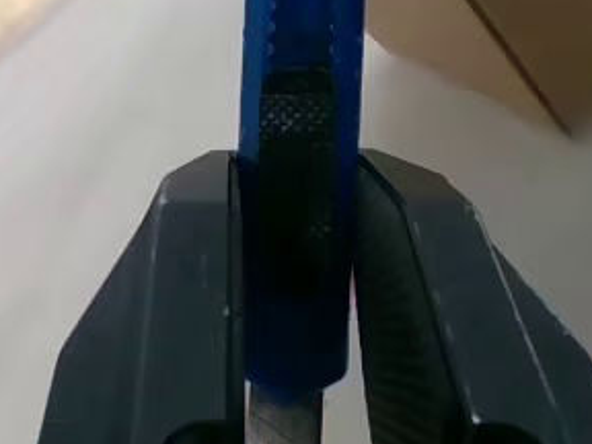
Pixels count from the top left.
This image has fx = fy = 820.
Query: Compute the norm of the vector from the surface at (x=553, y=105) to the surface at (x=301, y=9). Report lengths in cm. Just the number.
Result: 12.8
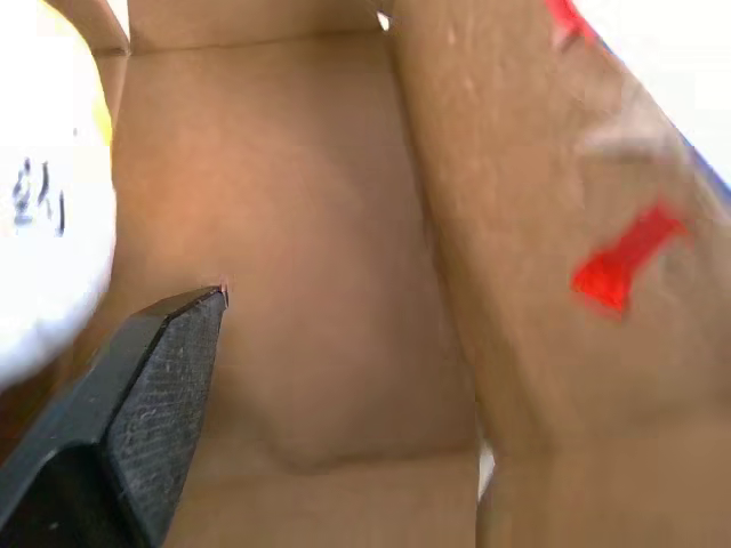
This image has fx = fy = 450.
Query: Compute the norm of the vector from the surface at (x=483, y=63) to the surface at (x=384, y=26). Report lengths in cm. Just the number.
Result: 8.3
